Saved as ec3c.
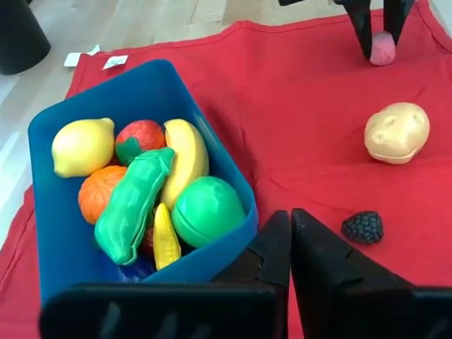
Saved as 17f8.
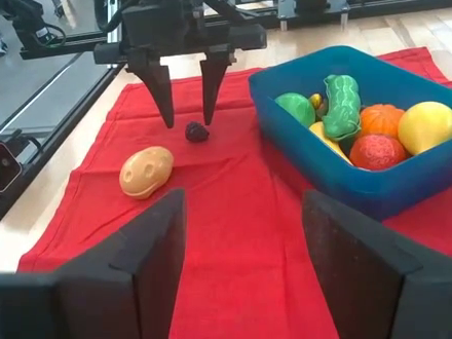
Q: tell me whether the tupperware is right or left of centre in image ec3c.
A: left
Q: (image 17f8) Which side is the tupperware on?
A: right
